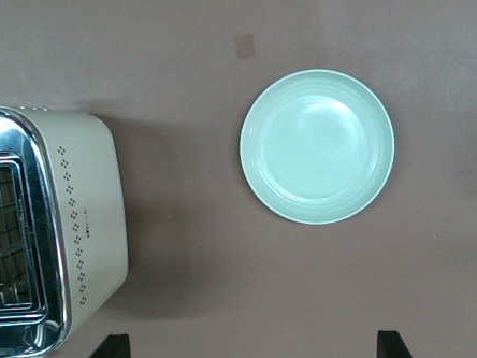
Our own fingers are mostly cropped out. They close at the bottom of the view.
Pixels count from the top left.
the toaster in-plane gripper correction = left: 22.7 cm, up: 0.3 cm
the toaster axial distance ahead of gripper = 22.9 cm
